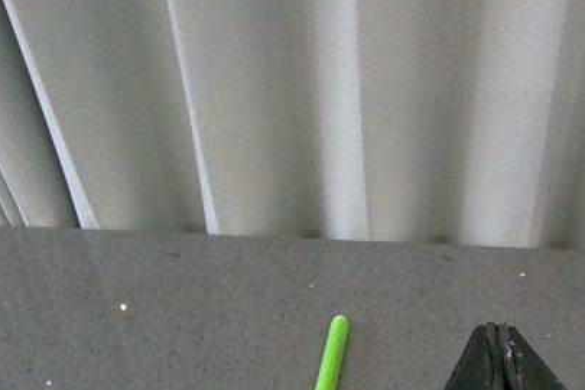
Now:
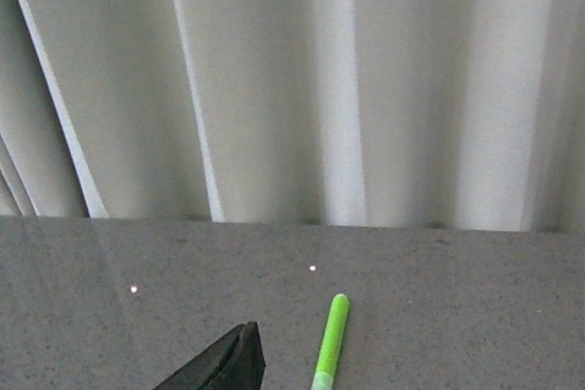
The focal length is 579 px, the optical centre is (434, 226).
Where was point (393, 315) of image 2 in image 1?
[395, 338]
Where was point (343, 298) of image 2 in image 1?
[342, 320]
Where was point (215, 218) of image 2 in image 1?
[211, 230]
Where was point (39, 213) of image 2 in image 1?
[28, 222]
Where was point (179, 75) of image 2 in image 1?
[173, 82]
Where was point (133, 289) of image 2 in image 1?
[123, 307]
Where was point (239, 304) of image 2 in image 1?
[233, 324]
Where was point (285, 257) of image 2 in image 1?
[282, 273]
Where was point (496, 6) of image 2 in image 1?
[507, 13]
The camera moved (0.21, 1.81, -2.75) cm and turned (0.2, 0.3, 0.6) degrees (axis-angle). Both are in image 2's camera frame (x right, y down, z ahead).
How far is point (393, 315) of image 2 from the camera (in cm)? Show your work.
In image 1: (395, 338)
Lens distortion: small
Without the rotation = (395, 338) rotated by (-0.2, -0.3, -0.6) degrees = (393, 341)
Shift in y = 341 − 315 = 26 px
Pixels from centre = 341 − 226 = 115 px
Depth = (focal length × move down − pixels from centre × move ahead) / shift = (579 × 1.81 − 115 × (-2.75)) / 26 = (1047.99 − (-316.25)) / 26 = 1364.24 / 26 = 52.5 cm
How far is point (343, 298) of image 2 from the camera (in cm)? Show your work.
In image 1: (342, 320)
Lens distortion: small
Without the rotation = (342, 320) rotated by (-0.2, -0.3, -0.6) degrees = (340, 323)
Shift in y = 323 − 298 = 25 px
Pixels from centre = 323 − 226 = 97 px
Depth = (focal length × move down − pixels from centre × move ahead) / shift = (579 × 1.81 − 97 × (-2.75)) / 25 = (1047.99 − (-266.75)) / 25 = 1314.74 / 25 = 52.6 cm
